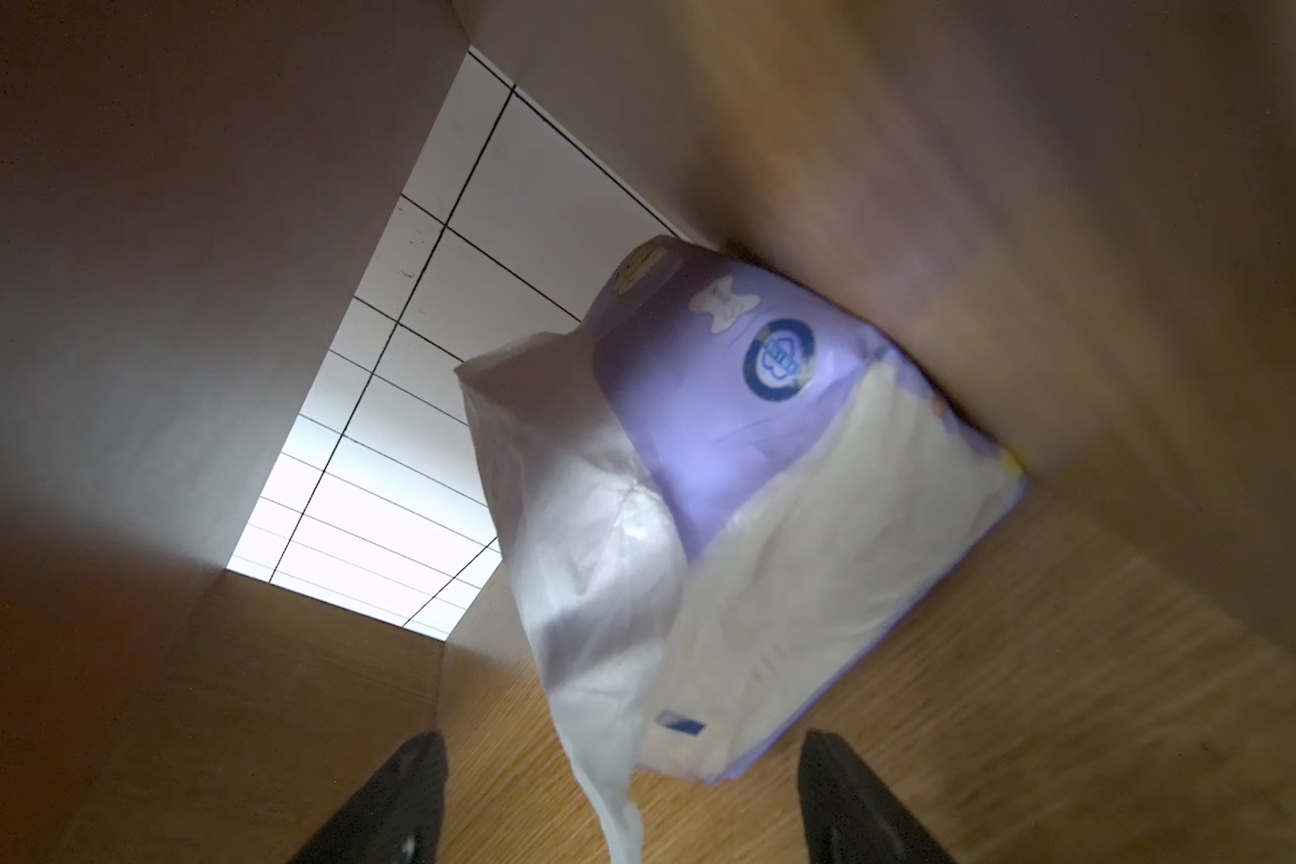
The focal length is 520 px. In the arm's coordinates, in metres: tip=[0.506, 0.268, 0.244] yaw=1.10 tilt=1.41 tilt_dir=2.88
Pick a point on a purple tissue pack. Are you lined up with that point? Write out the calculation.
Purple tissue pack: at (745, 447)
Where the gripper would land if it went straight down: (832, 825)
Gap right in the image: about 0.037 m (measured in the arm's xy plane; from this camera angle, the point appears left of the landing spot)
Gap up in the image: about 0.051 m
Image right, in the arm's axes = (cos(yaw), sin(yaw)) = (cos(1.10), sin(1.10)) = (0.454, 0.891)
Image up, in the arm's axes = (-sin(yaw), cos(yaw)) = (-0.891, 0.454)
Move = gap right * image right + gap up * image up = 0.037 * (0.454, 0.891) + 0.051 * (-0.891, 0.454) = (-0.029, 0.056) m
Target = tip + move = (0.506, 0.268) + (-0.029, 0.056) = (0.477, 0.324) m
Length of the move = sqrt((-0.029)^2 + 0.056^2) = 0.063 m
Lined up (within 0.02 m)? 0.063 >= 0.02, so no
